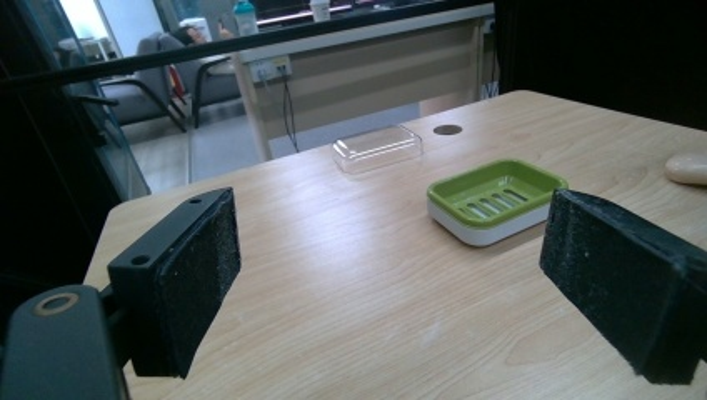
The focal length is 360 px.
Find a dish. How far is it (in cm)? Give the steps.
Position in the image: (499, 200)
Edges: (436, 222), (561, 179)
Span in pixels = sqrt((561 - 436)^2 + (222 - 179)^2) = 132 px
Real span: about 13.6 cm
Distance from the camera = focal length * real span / span in pixels = 360 * 13.6 / 132 = 37.1 cm
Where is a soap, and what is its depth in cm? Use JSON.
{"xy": [687, 169], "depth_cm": 39.1}
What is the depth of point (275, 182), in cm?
54.8
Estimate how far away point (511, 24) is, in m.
1.250
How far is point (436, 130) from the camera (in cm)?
62.1
